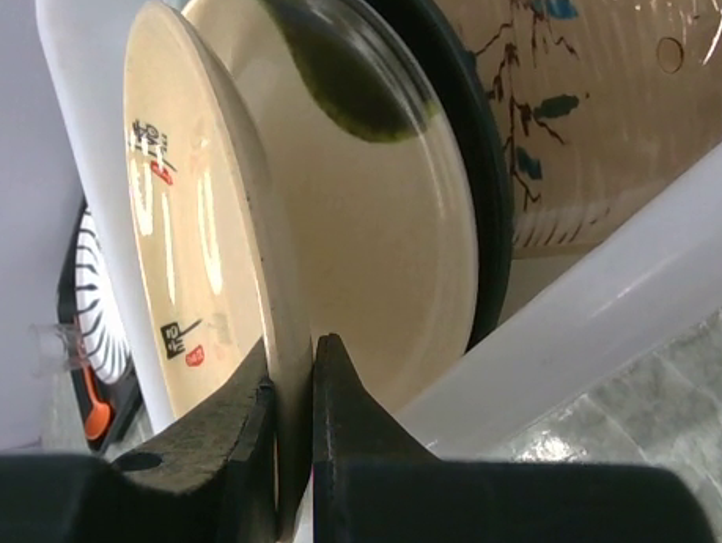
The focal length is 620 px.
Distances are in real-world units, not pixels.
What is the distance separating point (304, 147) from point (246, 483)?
0.391ft

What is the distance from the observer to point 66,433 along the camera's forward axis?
2.884 ft

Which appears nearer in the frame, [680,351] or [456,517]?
[456,517]

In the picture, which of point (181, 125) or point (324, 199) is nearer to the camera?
point (324, 199)

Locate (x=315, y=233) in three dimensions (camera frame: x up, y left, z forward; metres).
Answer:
(0.010, 0.013, 0.169)

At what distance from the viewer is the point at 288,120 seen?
0.172 metres

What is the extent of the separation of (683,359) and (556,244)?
86mm

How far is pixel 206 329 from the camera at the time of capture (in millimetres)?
215

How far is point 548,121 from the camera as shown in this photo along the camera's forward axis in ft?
0.580

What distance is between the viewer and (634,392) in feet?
0.764

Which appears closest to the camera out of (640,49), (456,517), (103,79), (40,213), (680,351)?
(456,517)

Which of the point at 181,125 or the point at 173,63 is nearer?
the point at 173,63

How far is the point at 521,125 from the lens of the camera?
0.596 ft

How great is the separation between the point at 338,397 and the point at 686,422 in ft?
0.559

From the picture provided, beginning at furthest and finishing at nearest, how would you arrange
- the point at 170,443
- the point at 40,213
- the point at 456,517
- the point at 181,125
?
the point at 40,213 > the point at 181,125 > the point at 170,443 > the point at 456,517

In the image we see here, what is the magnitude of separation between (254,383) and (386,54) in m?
0.086

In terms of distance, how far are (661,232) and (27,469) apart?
0.095 meters

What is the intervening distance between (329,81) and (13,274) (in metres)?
0.716

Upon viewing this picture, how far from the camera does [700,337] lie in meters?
0.215

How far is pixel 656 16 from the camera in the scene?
0.152 meters

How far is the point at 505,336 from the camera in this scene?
123mm

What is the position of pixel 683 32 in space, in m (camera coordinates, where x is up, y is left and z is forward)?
(0.056, -0.076, 0.148)

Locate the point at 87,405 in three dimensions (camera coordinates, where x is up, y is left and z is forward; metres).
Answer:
(-0.161, 0.330, 0.724)
